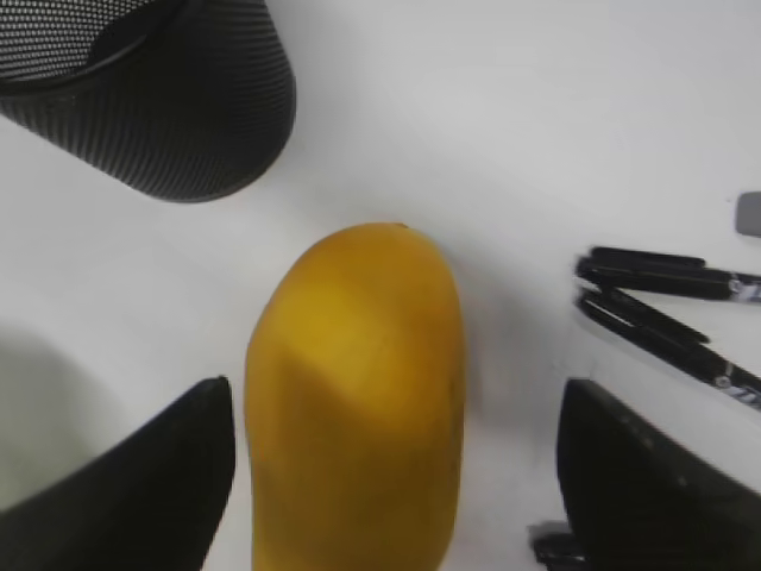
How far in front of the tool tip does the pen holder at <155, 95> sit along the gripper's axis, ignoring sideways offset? 3.1 cm
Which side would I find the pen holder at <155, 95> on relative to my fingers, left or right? left
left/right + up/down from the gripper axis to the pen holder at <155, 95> left by 5.1 cm, up by 6.1 cm
